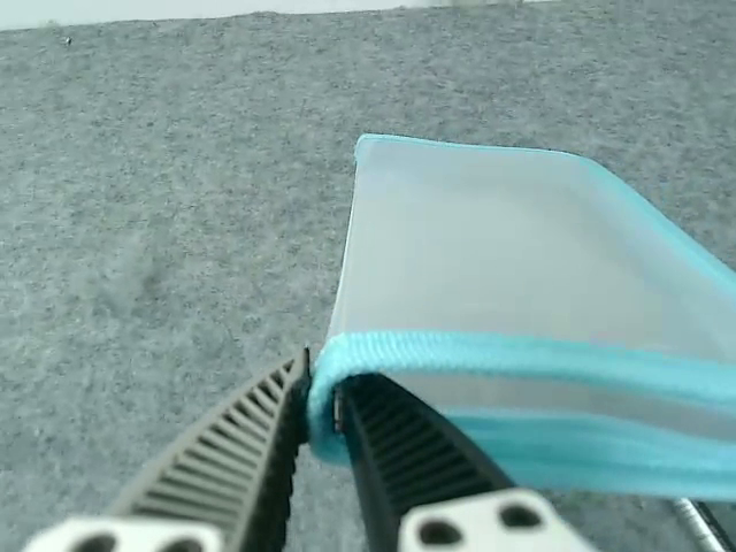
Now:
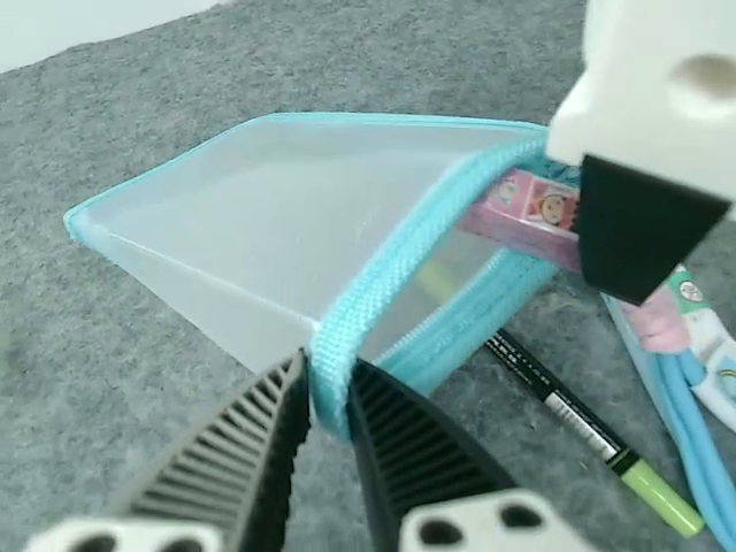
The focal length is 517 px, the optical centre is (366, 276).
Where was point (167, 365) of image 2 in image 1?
[287, 333]
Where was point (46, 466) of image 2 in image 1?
[159, 392]
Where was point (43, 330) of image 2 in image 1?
[180, 266]
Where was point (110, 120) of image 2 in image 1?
[279, 89]
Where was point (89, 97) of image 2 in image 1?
[264, 63]
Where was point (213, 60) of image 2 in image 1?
[386, 58]
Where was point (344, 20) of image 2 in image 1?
[522, 51]
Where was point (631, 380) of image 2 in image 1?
out of view
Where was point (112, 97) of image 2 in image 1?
[285, 68]
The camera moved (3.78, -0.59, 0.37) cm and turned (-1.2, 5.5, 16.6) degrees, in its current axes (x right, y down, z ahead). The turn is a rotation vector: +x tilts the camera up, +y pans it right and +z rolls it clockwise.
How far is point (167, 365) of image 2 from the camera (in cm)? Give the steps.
Same point in image 1: (287, 333)
Lens distortion: small
Corrected for the turn = (287, 333) rotated by (1.2, -5.5, -16.6) degrees = (255, 351)
Parallax in x = 255 − 167 = 88 px
Pixels from centre = 255 − 366 = -111 px
Depth = (focal length × move right − pixels from centre × move ahead) / parallax = (517 × 3.78 − (-111) × 0.37) / 88 = (1954.26 − (-41.07)) / 88 = 1995.33 / 88 = 22.7 cm
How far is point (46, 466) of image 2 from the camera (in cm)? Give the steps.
Same point in image 1: (159, 392)
Lens distortion: small
Corrected for the turn = (159, 392) rotated by (1.2, -5.5, -16.6) degrees = (144, 449)
Parallax in x = 144 − 46 = 98 px
Pixels from centre = 144 − 366 = -222 px
Depth = (focal length × move right − pixels from centre × move ahead) / parallax = (517 × 3.78 − (-222) × 0.37) / 98 = (1954.26 − (-82.14)) / 98 = 2036.4 / 98 = 20.8 cm
